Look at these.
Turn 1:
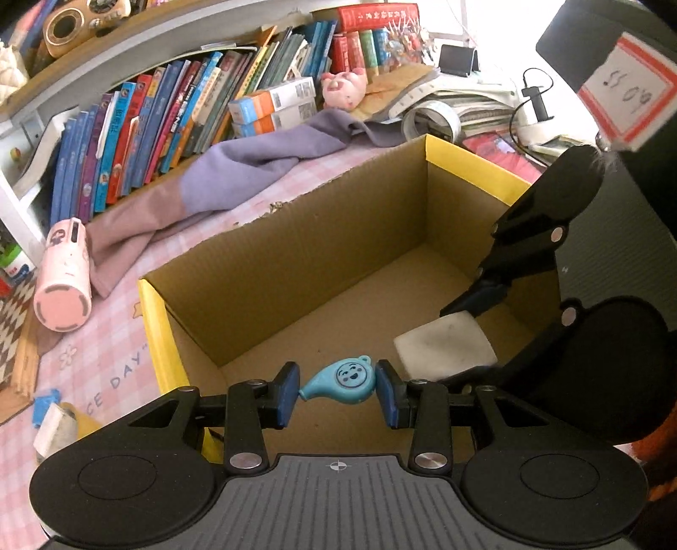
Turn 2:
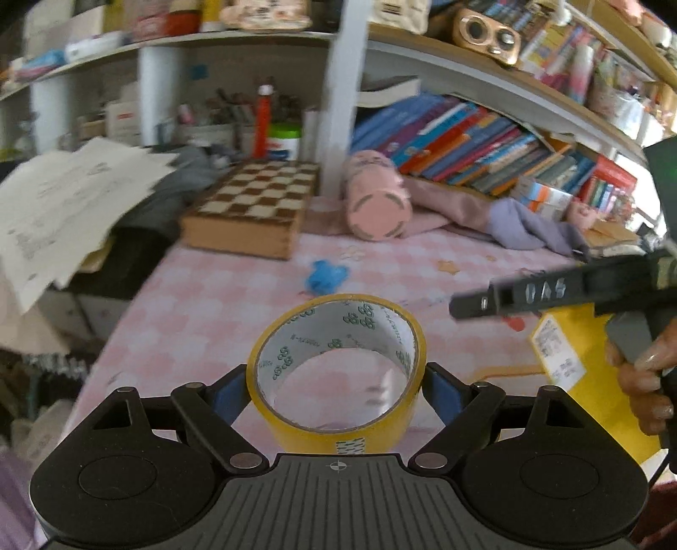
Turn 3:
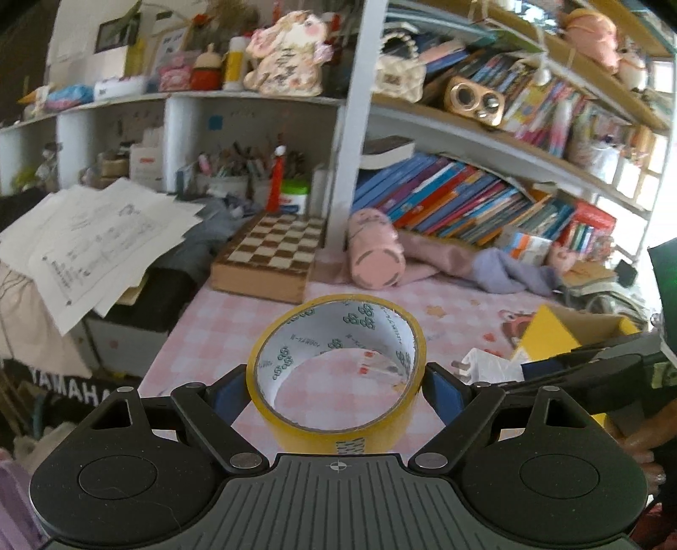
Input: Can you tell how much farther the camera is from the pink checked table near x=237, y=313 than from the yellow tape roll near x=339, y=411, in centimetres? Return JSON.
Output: {"value_cm": 10.9}
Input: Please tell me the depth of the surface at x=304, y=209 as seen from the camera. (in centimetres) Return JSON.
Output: {"value_cm": 69.8}
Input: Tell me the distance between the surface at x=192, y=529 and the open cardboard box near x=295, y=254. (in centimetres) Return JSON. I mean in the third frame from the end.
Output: {"value_cm": 20.3}
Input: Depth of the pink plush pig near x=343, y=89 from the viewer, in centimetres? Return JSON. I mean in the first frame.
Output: {"value_cm": 45.7}
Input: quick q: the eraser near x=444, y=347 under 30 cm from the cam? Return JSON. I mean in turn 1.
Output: {"value": true}
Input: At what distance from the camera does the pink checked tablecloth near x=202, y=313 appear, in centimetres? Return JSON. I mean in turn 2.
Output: {"value_cm": 30.2}
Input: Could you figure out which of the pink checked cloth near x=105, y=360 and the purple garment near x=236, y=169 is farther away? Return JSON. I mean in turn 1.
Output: {"value": "purple garment"}
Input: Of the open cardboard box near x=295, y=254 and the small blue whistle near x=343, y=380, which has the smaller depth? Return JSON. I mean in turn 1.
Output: {"value": "small blue whistle"}
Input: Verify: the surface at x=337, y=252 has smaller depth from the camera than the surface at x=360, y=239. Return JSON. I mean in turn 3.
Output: {"value": false}
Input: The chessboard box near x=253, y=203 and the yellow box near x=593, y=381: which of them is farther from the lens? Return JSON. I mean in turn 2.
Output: {"value": "chessboard box"}
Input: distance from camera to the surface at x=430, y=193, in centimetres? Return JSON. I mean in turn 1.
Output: {"value_cm": 26.9}
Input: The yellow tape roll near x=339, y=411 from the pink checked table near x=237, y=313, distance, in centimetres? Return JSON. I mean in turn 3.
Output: {"value_cm": 20.3}
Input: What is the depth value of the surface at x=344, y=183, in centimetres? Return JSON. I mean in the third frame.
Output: {"value_cm": 59.5}
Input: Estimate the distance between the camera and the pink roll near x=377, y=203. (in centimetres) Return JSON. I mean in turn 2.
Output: {"value_cm": 41.4}
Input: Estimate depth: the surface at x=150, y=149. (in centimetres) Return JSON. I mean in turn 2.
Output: {"value_cm": 44.5}
